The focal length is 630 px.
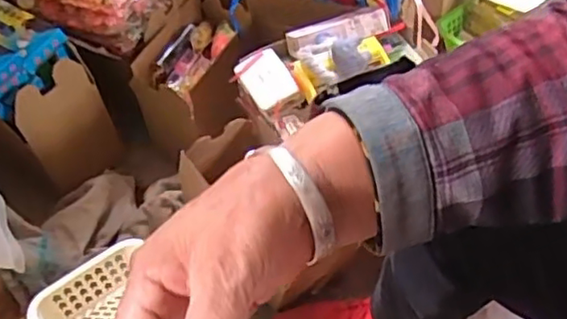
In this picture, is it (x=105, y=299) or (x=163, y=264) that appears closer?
(x=163, y=264)

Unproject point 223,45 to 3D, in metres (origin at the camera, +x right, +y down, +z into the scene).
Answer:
(-0.088, -0.170, 0.945)

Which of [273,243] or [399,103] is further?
[399,103]

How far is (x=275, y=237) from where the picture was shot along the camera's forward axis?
0.270 meters

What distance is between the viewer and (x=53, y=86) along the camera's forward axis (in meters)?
0.869

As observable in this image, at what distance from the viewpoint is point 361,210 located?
30.8 cm

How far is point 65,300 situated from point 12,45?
38.4 centimetres

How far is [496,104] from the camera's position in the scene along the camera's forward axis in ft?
1.021

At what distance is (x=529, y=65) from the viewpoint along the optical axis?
31.7 cm

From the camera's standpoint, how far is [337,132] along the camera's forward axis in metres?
0.302

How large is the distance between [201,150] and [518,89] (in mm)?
481

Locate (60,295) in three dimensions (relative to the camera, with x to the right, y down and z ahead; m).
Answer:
(-0.218, 0.134, 0.631)

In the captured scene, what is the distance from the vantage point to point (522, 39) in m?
0.332

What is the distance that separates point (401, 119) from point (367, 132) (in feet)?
0.061

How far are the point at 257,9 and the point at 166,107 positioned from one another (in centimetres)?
19.7

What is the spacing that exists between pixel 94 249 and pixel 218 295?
62.1cm

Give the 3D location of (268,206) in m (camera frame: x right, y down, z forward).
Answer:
(-0.006, 0.020, 0.271)

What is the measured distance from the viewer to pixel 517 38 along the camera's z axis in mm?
332

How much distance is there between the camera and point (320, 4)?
89.9 cm

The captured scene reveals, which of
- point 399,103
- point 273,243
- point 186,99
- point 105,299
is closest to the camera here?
point 273,243

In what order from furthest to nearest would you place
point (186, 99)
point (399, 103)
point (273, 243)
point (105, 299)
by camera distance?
point (186, 99), point (105, 299), point (399, 103), point (273, 243)

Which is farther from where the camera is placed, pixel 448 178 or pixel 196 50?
pixel 196 50

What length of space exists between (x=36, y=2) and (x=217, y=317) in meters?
0.836
